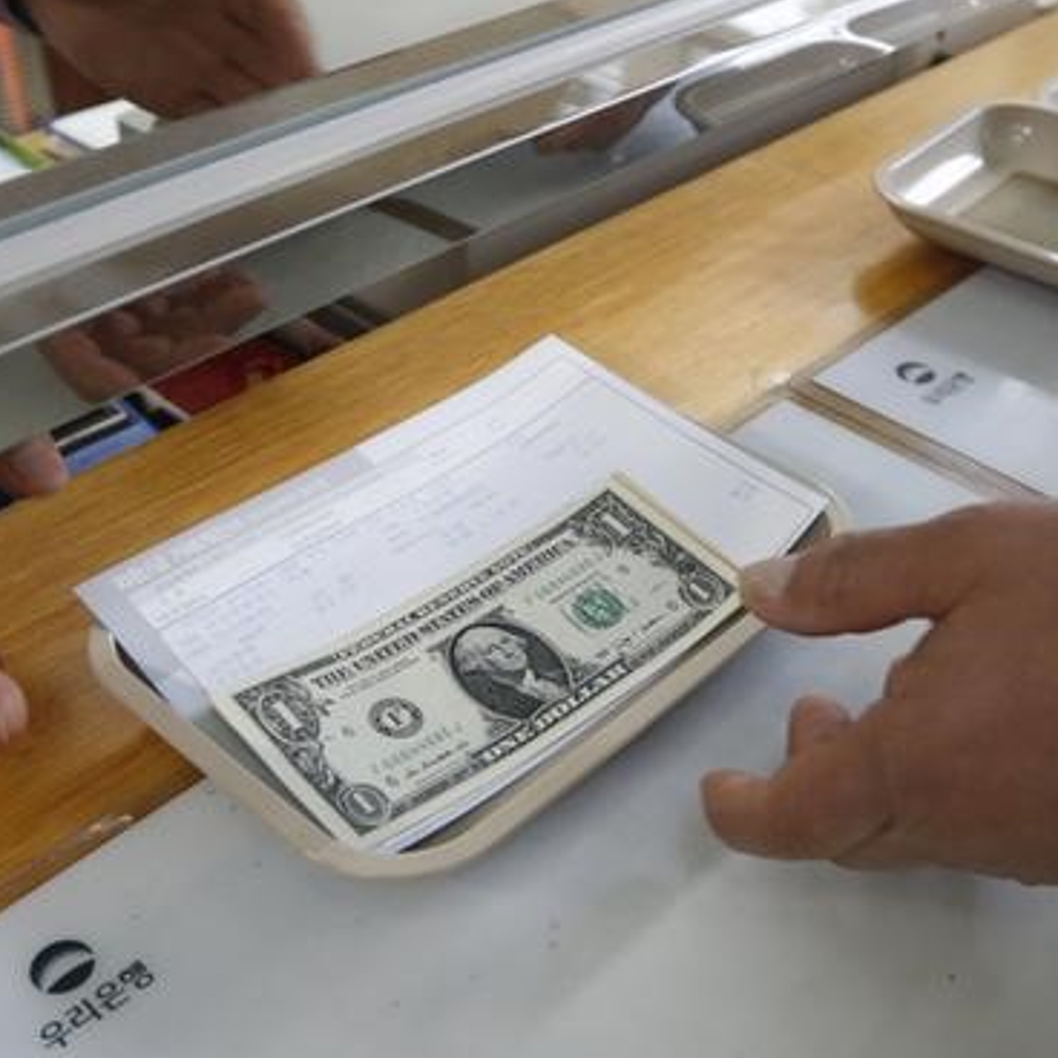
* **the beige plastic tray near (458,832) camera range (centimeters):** 49.3
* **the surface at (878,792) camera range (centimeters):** 46.0
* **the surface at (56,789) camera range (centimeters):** 51.2
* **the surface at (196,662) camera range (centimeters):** 53.3
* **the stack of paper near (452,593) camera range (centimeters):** 56.6
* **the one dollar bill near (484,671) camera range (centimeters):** 54.0
